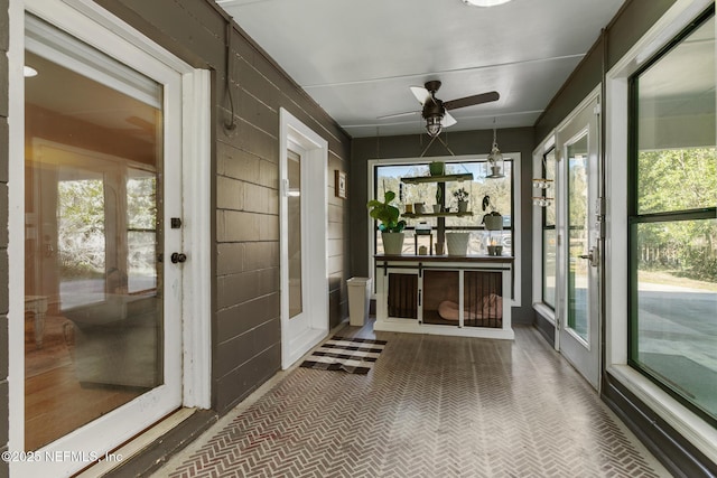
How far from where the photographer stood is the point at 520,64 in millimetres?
2844

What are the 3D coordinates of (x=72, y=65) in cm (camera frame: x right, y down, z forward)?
(-119, -72, 152)

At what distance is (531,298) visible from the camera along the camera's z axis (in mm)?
4426

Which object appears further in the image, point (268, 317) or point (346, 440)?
point (268, 317)

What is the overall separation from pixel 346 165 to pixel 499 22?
2.81 m

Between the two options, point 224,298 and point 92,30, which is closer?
point 92,30

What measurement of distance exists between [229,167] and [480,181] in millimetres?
3372

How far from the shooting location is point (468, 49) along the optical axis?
2.61 m

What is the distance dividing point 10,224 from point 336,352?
2.67m

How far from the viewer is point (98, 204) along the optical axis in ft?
5.41

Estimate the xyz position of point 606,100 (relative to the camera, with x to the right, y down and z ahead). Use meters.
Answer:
(1.59, -0.89, 2.34)

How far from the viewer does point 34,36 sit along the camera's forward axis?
1.37m

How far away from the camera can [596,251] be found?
2500 millimetres

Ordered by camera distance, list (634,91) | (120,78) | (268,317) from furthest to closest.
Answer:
(268,317) > (634,91) > (120,78)

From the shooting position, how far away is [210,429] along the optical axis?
6.77 ft

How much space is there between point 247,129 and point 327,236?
177cm

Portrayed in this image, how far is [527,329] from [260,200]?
3.35 metres

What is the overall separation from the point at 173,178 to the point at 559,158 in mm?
3205

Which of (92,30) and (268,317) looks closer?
(92,30)

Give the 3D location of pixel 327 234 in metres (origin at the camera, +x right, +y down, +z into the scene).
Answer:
(-0.34, -0.05, 4.05)

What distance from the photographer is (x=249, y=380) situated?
250cm

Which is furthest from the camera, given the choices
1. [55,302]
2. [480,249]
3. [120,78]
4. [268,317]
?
[480,249]

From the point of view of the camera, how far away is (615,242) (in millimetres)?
2258
